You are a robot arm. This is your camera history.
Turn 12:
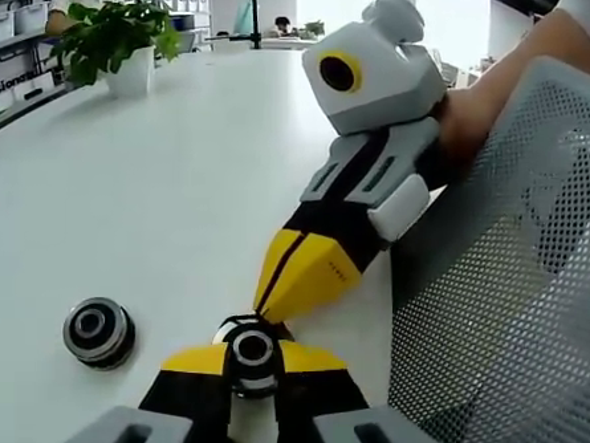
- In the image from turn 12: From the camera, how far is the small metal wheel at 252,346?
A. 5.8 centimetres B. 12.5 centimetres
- B. 12.5 centimetres
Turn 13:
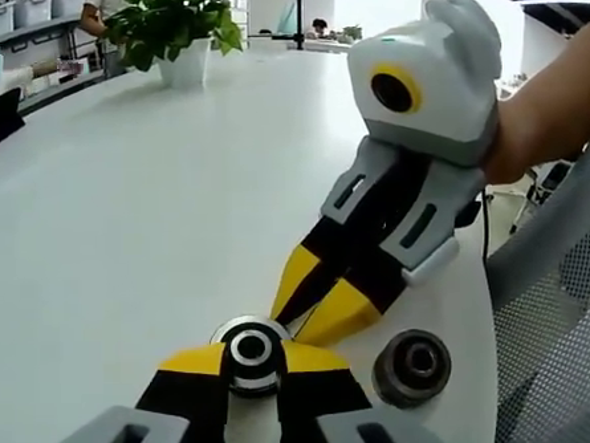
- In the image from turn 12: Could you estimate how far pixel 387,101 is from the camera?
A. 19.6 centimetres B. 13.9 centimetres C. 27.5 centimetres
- B. 13.9 centimetres
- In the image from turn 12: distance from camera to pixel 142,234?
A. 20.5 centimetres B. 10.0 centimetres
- A. 20.5 centimetres
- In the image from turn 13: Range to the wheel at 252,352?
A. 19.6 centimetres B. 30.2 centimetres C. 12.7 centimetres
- C. 12.7 centimetres
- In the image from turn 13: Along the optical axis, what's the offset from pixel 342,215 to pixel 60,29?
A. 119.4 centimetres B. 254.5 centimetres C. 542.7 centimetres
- A. 119.4 centimetres
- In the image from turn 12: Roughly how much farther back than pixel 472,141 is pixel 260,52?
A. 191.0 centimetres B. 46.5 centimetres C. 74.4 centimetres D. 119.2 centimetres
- D. 119.2 centimetres
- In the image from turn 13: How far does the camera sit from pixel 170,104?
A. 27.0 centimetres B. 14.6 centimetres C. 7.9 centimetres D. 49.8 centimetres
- D. 49.8 centimetres
